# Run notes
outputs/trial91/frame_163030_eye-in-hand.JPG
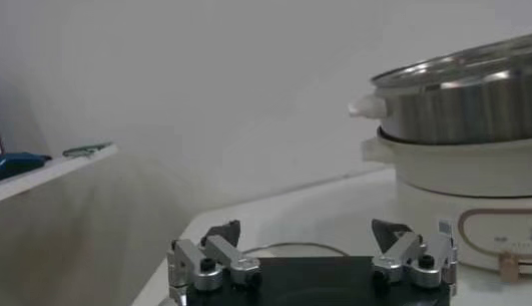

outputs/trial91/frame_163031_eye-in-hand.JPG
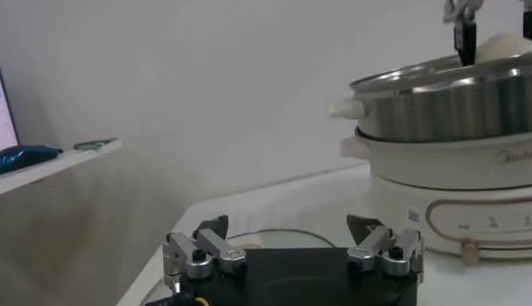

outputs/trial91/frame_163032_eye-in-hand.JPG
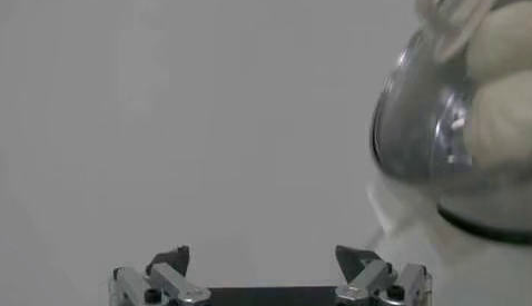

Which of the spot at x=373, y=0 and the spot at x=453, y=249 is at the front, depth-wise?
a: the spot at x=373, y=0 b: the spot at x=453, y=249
b
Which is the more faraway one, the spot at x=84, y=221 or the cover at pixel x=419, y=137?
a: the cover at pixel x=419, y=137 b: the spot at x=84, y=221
b
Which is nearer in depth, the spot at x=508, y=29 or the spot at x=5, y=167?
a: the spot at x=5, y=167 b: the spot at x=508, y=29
b
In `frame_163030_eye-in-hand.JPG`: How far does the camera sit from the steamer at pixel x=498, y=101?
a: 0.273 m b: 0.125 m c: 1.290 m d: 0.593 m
a
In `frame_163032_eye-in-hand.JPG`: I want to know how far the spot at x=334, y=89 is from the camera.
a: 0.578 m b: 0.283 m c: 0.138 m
a
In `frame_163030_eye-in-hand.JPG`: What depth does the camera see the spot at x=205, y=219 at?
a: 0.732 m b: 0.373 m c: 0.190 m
a
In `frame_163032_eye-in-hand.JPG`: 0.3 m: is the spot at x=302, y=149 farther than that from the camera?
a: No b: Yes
b
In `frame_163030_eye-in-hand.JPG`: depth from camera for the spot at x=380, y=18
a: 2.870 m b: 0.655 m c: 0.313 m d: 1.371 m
b
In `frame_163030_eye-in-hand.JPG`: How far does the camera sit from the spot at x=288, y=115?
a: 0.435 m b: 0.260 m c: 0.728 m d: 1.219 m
c
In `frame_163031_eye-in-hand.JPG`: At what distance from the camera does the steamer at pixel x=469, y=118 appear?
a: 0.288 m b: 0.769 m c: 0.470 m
a
